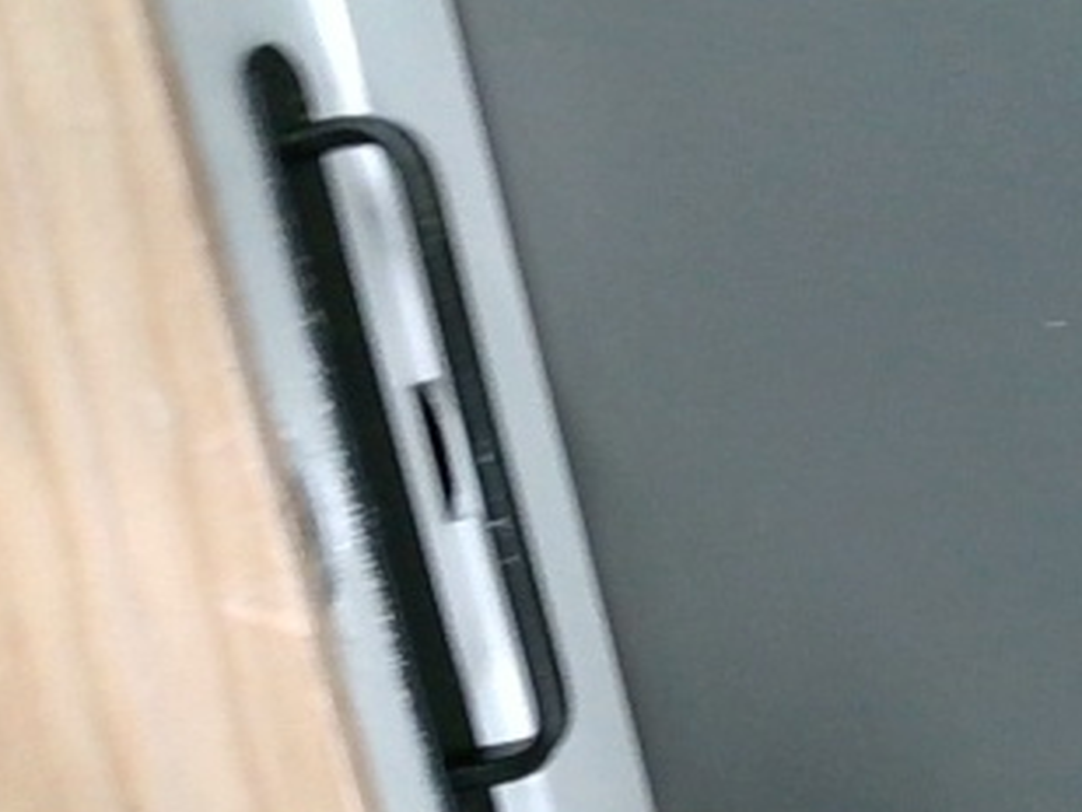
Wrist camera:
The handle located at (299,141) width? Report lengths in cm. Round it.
approximately 4 cm

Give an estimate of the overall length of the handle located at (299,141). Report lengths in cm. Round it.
approximately 17 cm

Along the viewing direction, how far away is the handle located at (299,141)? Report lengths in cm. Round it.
approximately 31 cm

